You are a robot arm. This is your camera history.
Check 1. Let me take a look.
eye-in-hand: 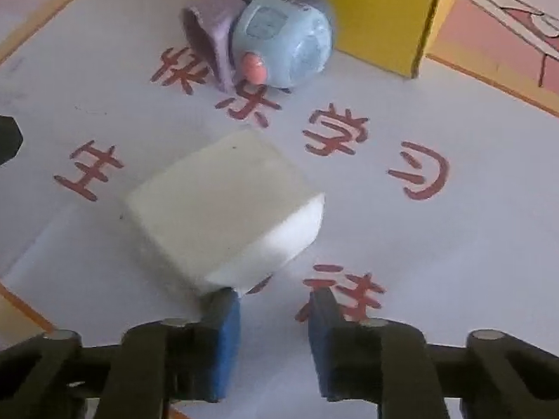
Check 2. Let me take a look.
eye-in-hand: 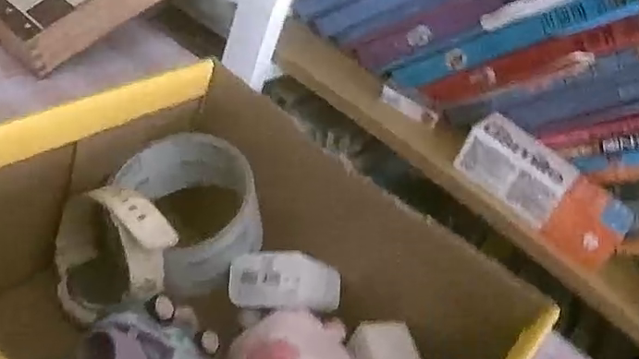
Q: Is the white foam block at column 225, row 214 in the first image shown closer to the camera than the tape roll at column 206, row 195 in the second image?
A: yes
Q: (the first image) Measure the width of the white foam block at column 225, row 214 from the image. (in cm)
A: 5.0
